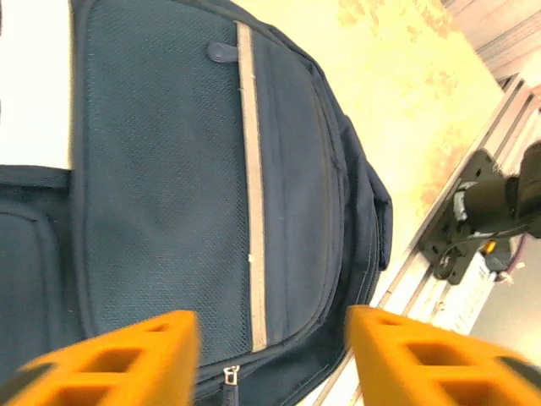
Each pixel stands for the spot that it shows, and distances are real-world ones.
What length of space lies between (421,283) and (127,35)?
1.192ft

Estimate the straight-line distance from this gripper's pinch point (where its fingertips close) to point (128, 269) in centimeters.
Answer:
11.4

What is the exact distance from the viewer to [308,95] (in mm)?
242

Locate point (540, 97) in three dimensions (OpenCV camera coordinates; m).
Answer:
(0.471, -0.178, 0.562)

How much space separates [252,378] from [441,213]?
0.295 metres

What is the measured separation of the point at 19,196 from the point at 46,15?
0.343ft

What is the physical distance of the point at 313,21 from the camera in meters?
0.376

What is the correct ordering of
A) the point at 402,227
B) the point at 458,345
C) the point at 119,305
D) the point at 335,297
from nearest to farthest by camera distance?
1. the point at 458,345
2. the point at 119,305
3. the point at 335,297
4. the point at 402,227

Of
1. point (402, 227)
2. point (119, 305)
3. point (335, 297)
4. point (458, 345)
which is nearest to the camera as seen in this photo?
point (458, 345)

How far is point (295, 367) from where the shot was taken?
0.237m

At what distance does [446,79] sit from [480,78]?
86mm

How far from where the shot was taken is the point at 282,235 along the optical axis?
0.732ft

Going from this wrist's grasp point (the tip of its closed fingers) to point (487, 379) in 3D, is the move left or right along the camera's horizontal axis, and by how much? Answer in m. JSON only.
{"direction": "right", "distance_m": 0.038}

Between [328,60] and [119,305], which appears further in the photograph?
[328,60]

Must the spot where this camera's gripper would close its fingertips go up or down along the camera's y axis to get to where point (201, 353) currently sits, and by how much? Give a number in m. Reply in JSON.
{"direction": "down", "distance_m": 0.057}

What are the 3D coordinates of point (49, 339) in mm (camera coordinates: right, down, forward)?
(-108, 68, 161)

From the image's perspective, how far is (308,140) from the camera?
23.6 cm

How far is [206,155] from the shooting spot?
0.698ft

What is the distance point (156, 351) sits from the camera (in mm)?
68

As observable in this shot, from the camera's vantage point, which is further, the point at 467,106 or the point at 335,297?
the point at 467,106

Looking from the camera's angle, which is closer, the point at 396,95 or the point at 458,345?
the point at 458,345

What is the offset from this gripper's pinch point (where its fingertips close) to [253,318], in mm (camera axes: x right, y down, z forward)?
(-10, 41, 118)

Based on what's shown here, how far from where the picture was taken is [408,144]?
402mm

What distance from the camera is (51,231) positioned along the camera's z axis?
0.165 metres

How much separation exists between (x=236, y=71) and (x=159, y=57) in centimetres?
5.3

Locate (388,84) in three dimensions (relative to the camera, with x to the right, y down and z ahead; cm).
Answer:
(15.1, -14.5, 40.9)

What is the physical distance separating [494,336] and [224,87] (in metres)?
0.431
